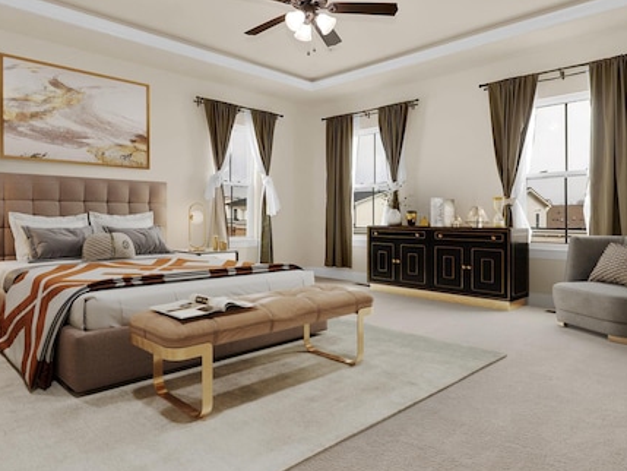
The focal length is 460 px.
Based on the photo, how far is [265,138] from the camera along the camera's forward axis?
6982 mm

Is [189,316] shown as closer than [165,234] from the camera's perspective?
Yes

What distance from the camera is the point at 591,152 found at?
494 cm

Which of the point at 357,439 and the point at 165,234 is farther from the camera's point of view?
the point at 165,234

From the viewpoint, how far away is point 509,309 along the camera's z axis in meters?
5.21

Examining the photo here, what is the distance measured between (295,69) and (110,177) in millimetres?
2906

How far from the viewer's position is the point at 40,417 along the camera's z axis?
2.33 meters

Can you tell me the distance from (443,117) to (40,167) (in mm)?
4985

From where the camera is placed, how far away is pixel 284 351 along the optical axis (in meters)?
3.53

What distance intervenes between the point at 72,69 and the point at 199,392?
13.6 ft

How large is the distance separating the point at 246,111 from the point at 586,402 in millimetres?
5615

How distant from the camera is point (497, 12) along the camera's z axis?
465cm

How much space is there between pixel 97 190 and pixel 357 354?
11.9 ft

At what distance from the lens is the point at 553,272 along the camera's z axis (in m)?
5.38

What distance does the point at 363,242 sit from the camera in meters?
7.20

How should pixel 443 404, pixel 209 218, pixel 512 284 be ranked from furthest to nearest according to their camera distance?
pixel 209 218, pixel 512 284, pixel 443 404

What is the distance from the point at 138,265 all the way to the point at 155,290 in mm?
1071

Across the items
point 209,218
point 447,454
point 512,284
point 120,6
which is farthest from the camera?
point 209,218

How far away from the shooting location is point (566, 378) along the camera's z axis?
3056mm

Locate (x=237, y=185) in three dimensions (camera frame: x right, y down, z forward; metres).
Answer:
(-1.15, -0.77, 6.86)

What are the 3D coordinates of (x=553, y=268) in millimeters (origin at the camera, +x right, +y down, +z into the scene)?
(2732, 367, 5377)

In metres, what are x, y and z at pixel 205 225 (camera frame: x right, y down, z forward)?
(-1.50, -0.14, 6.31)

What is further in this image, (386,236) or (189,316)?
(386,236)
